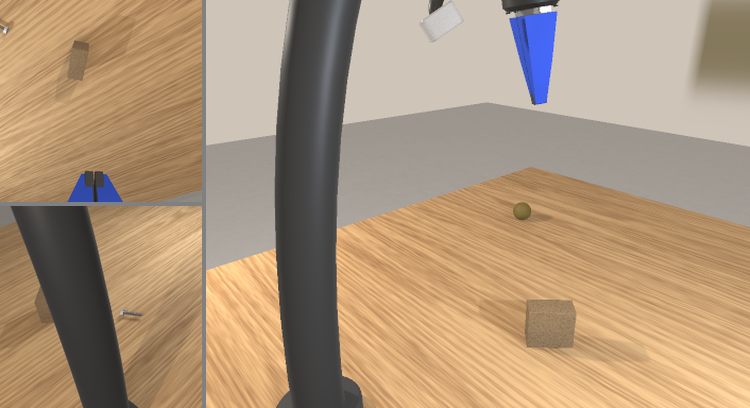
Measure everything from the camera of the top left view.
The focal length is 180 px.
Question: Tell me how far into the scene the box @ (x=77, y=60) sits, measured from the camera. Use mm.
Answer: 342 millimeters

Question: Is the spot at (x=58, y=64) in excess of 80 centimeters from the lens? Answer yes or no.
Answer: No

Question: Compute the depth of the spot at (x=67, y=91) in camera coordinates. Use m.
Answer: 0.438 meters

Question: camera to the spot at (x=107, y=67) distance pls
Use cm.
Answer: 41.2 centimeters

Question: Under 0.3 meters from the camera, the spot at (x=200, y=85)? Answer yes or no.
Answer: No

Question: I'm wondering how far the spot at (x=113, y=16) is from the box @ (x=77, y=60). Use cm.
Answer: 11.1 centimeters

